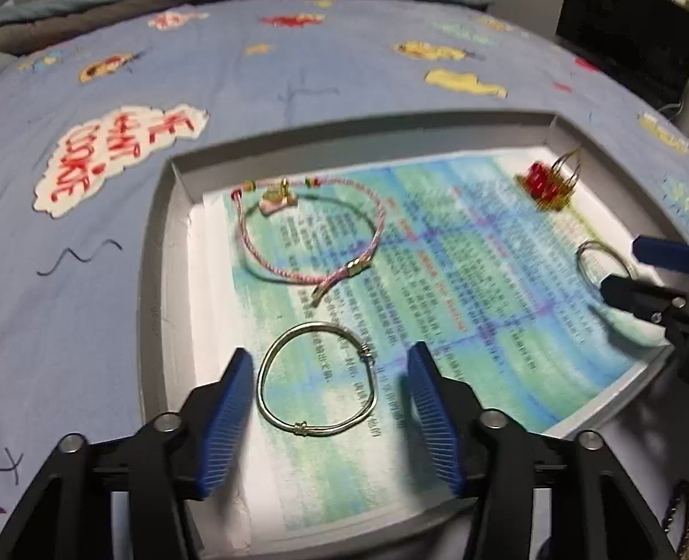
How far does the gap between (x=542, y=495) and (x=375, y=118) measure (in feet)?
0.70

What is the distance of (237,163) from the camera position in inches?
7.26

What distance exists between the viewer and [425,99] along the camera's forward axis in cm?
29.0

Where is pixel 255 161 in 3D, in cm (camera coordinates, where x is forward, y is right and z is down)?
(18.7, -5.1, -6.8)

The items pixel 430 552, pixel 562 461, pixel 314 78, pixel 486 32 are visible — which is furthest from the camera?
pixel 486 32

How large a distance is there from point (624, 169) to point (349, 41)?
408mm

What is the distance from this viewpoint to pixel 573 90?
16.18 inches

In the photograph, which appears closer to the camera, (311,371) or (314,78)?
(311,371)

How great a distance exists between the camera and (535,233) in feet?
0.61

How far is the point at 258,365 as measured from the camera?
0.434 feet

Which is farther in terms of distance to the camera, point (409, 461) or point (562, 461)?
point (409, 461)

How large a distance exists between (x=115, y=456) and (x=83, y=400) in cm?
7.6

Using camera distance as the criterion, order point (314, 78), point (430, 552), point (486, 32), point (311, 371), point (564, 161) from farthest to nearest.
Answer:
point (486, 32) → point (314, 78) → point (564, 161) → point (311, 371) → point (430, 552)

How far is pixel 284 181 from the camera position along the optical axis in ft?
0.64

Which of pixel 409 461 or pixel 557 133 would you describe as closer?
pixel 409 461

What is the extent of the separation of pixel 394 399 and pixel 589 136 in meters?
0.25

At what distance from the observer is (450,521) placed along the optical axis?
9.6cm

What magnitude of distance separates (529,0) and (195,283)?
212.6cm

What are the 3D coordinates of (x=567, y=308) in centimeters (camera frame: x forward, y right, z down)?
(15.6, 11.7, 1.6)

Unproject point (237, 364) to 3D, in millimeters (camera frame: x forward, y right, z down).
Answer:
(108, -35, 28)

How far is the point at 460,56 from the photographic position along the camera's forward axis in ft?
1.38

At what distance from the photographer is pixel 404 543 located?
92mm

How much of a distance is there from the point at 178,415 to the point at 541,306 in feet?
0.54
